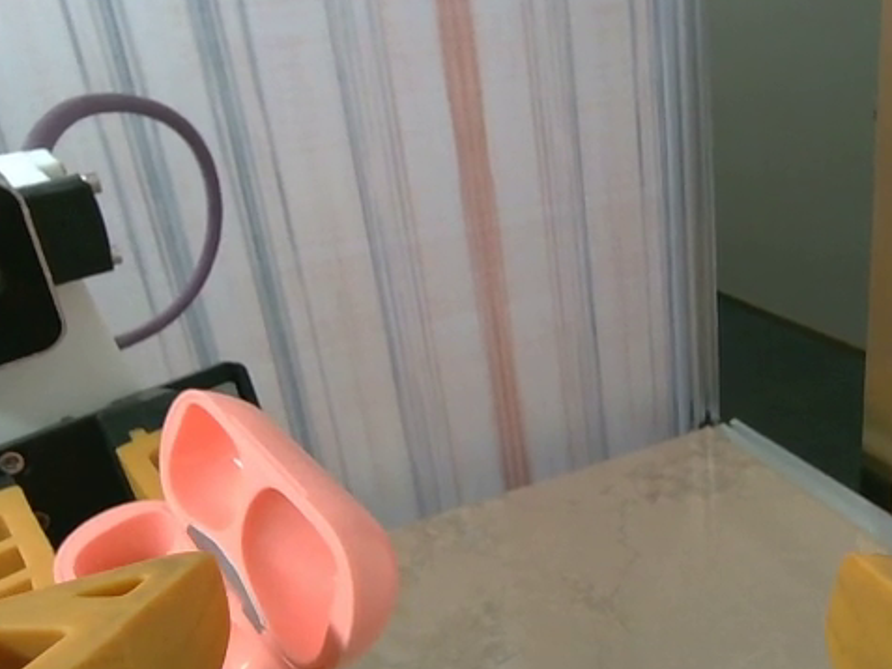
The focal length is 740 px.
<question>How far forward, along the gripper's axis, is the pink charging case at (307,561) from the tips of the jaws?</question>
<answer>0.3 in</answer>
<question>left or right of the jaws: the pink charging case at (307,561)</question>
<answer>Left</answer>
